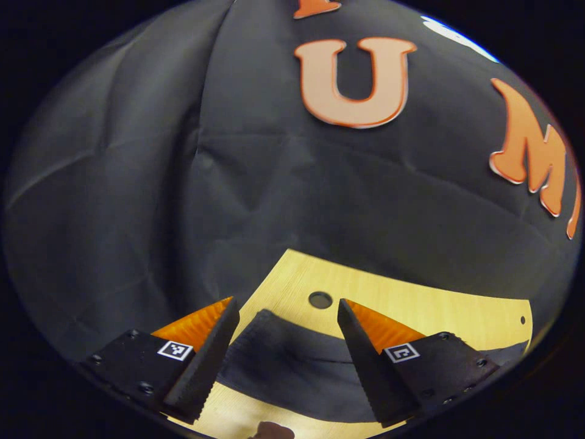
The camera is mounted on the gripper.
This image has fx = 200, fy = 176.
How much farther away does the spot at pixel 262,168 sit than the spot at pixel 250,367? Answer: by 9.1 in
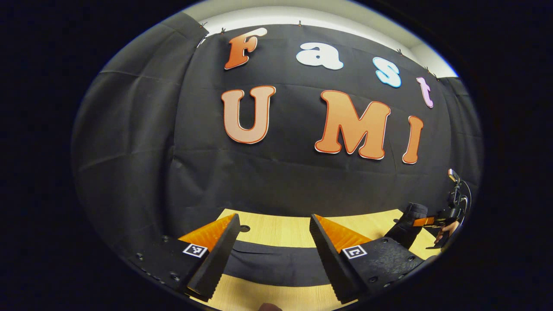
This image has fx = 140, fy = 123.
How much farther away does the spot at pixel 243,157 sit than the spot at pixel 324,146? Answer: by 3.3 in
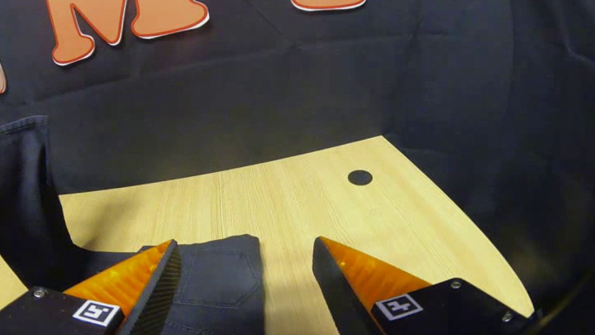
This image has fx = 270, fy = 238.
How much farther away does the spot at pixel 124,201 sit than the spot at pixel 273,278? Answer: by 7.0 in
